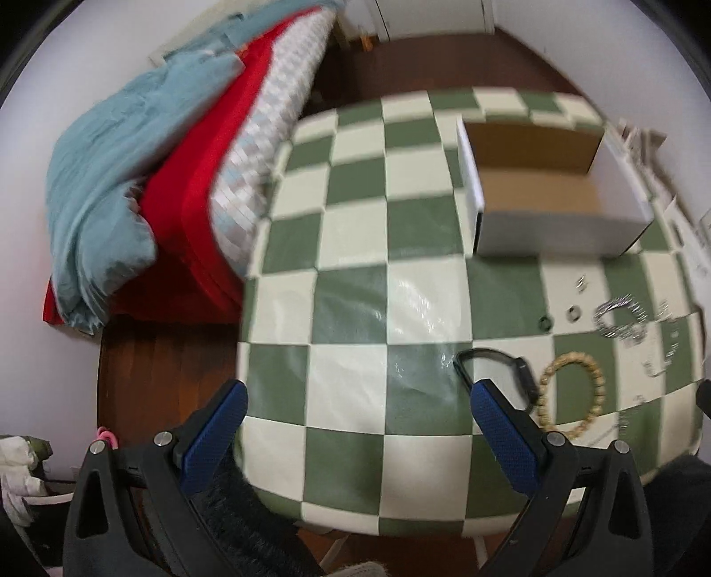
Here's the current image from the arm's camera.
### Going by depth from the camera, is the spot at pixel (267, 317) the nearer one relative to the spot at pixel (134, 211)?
Yes.

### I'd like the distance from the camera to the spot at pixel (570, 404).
Approximately 16.7 centimetres.

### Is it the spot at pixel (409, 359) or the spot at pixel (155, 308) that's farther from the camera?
The spot at pixel (155, 308).

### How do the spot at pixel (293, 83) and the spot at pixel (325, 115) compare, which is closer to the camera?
The spot at pixel (325, 115).

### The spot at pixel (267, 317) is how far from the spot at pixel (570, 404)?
Approximately 31.0 centimetres.

